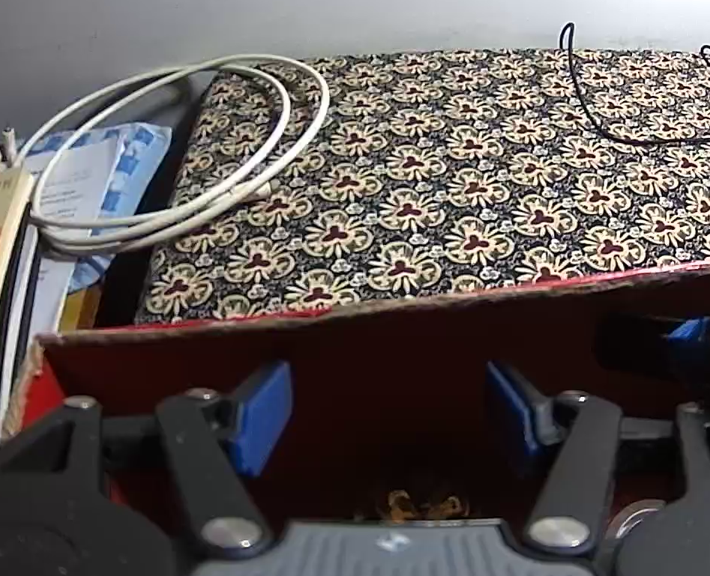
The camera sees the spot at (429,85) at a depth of 45.0 centimeters.
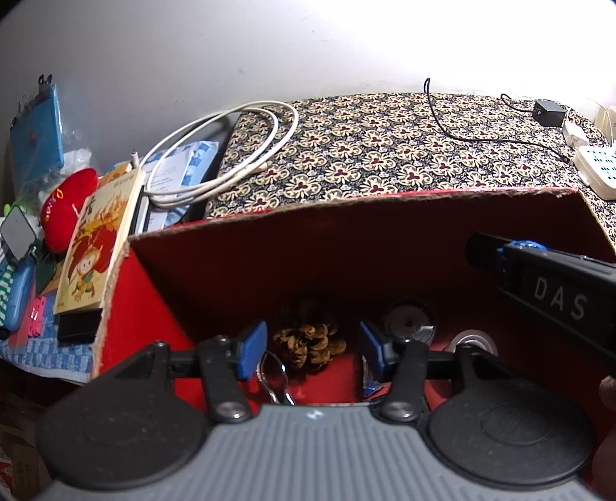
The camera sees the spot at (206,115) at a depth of 46.7 centimeters.
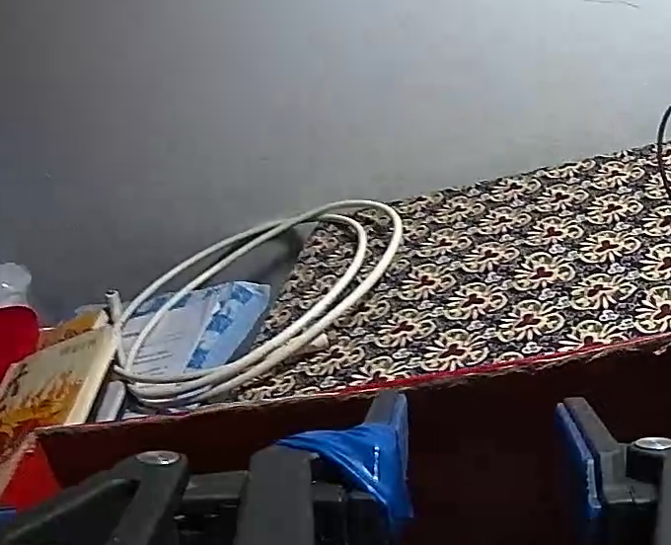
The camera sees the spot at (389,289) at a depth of 52.7 centimeters.
